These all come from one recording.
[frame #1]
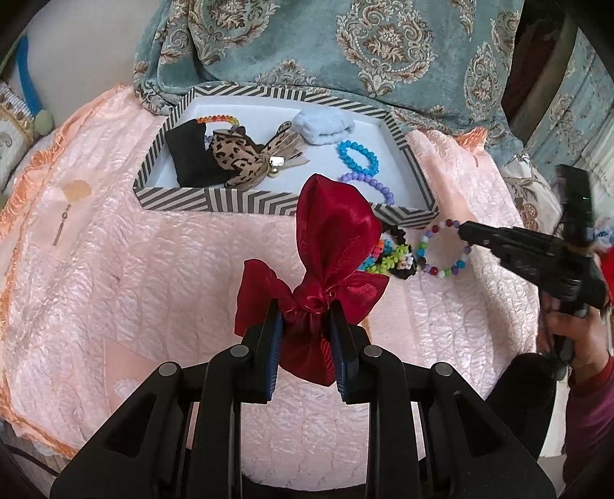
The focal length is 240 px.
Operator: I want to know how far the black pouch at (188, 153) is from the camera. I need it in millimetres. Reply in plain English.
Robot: I'd say 206 mm.
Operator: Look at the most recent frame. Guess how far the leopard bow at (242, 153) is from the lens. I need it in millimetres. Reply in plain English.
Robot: Close to 220 mm.
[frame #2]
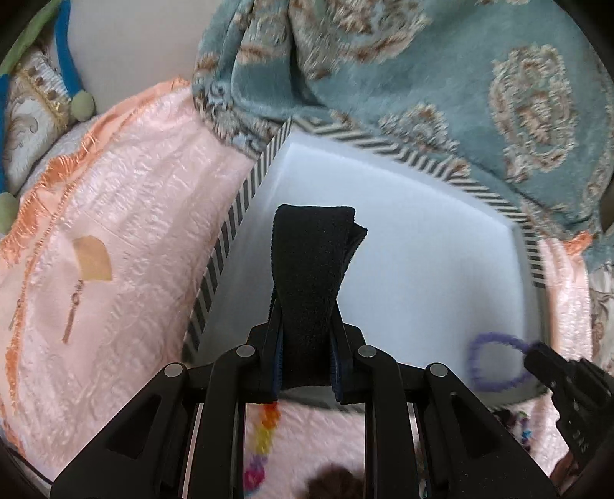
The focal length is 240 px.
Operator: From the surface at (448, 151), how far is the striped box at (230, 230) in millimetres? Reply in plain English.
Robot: Roughly 276 mm.
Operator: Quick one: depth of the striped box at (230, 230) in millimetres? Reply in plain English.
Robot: The depth is 149 mm.
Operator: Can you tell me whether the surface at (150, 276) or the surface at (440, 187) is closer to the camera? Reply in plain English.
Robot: The surface at (150, 276) is the nearer one.
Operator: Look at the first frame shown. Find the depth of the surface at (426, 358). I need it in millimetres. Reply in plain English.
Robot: 185 mm, roughly.
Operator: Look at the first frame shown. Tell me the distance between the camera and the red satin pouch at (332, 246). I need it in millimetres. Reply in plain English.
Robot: The red satin pouch at (332, 246) sits about 103 mm away.
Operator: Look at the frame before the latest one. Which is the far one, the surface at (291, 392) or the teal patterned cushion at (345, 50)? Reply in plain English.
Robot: The teal patterned cushion at (345, 50) is more distant.
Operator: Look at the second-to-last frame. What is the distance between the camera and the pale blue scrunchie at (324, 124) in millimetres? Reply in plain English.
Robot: Maybe 283 mm.
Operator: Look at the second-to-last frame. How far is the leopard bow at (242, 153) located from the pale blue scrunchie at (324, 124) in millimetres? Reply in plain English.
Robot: Roughly 129 mm in a straight line.
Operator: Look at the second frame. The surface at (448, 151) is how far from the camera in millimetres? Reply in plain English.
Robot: About 243 mm.
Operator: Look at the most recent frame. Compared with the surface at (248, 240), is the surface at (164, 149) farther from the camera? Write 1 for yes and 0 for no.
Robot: 1
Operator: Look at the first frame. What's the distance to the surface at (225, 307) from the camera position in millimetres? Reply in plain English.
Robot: Maybe 178 mm.
